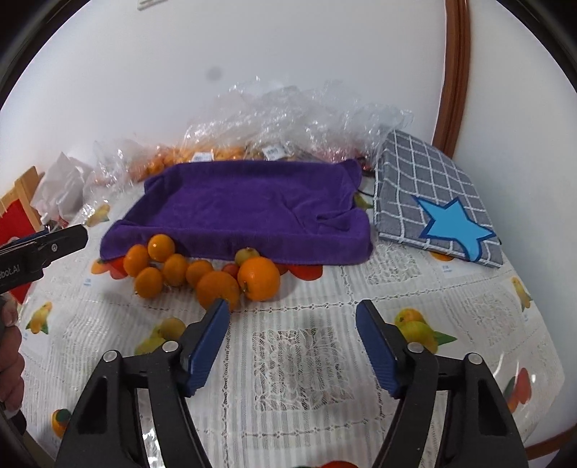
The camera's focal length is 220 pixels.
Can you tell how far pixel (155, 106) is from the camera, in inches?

The range from the camera to pixel (155, 106) is 16.2 in.

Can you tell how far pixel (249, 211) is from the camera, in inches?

The range from the camera to pixel (249, 211) is 12.5 in.

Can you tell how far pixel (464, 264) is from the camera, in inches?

The range from the camera to pixel (464, 264) is 9.9 in.

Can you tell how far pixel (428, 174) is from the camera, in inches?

The range from the camera to pixel (428, 174) is 14.2 in.

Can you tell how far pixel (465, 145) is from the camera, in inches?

The range from the camera to pixel (465, 145) is 17.0 in.

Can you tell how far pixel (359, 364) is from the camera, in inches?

The range from the camera to pixel (359, 364) is 6.5 in.

